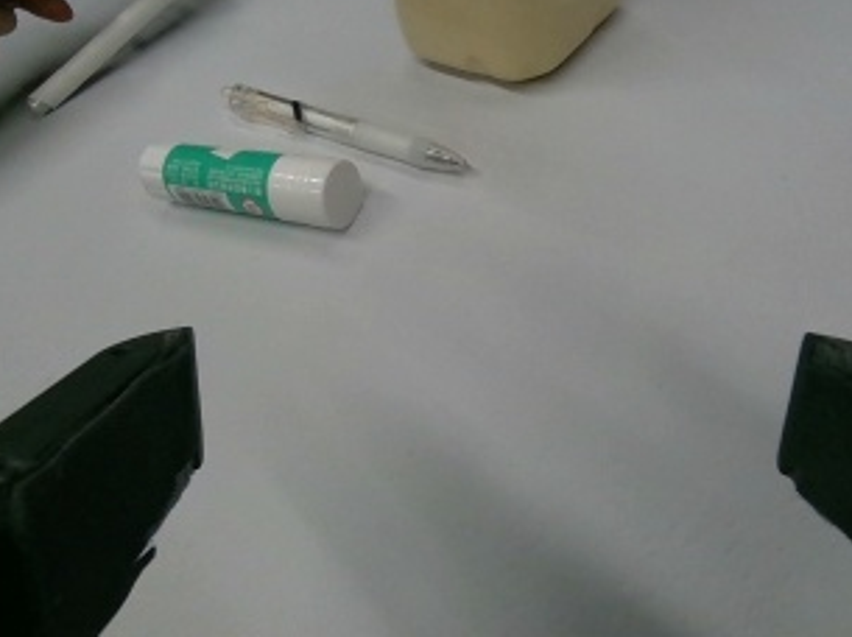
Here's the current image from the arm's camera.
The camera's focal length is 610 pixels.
Does the glue stick at (289, 188) fit in 50 millimetres of space side to side? (yes/no) Yes.
